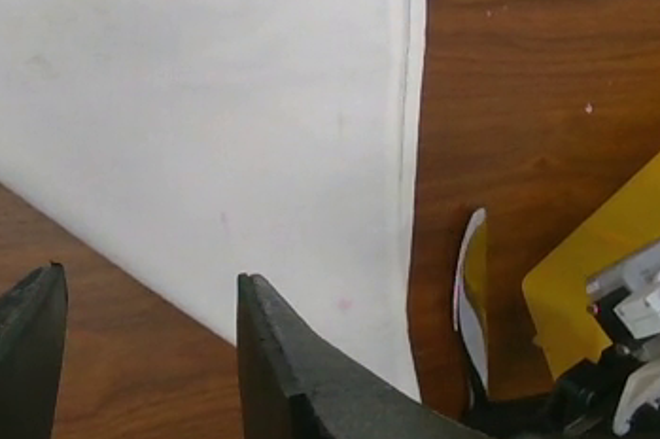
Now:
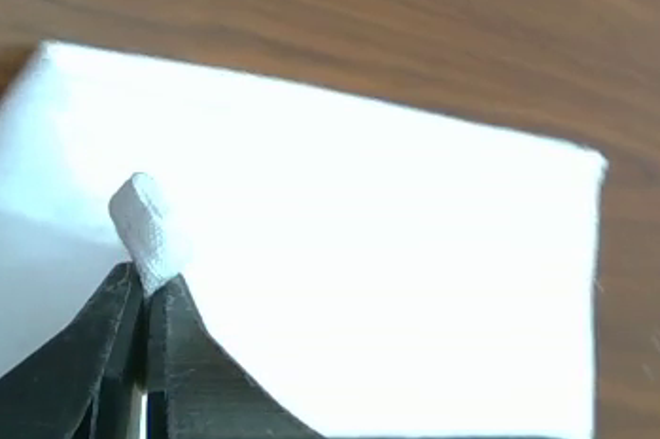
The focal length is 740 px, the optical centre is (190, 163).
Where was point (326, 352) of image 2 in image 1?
out of view
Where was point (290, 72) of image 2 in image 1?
out of view
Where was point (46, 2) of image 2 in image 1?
out of view
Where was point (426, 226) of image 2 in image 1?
out of view
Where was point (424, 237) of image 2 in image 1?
out of view
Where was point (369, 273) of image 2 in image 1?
out of view
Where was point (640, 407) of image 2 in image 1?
out of view
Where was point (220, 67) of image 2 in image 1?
out of view
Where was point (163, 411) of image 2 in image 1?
on the gripper
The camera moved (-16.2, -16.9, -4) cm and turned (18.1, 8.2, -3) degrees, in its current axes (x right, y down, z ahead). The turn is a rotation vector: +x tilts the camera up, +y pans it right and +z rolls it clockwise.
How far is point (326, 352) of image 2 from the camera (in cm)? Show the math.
Match in image 1: out of view, so can't triangulate
Estimated depth ≈ 30.2 cm
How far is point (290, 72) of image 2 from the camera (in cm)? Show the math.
Match in image 1: out of view, so can't triangulate
Estimated depth ≈ 29.4 cm
